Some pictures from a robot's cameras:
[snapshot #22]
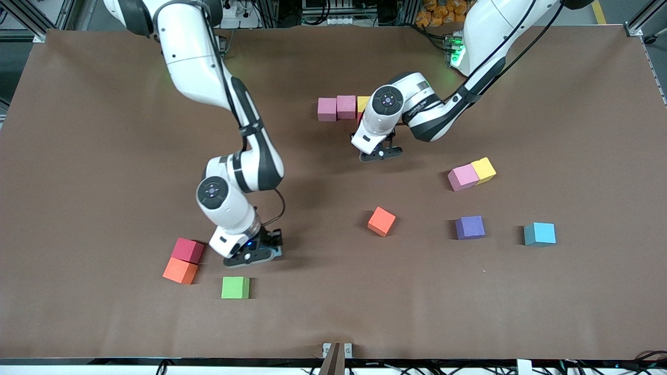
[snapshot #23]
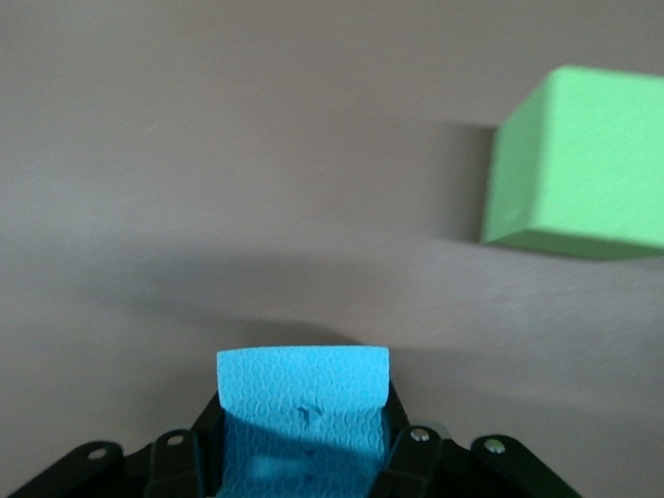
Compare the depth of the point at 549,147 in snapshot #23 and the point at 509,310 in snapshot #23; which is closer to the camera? point at 549,147 in snapshot #23
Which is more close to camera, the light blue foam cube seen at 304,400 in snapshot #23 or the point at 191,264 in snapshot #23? light blue foam cube seen at 304,400 in snapshot #23
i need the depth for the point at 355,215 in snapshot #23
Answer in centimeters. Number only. 21.0
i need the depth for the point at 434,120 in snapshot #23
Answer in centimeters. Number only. 21.0
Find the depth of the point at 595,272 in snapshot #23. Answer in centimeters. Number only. 19.6
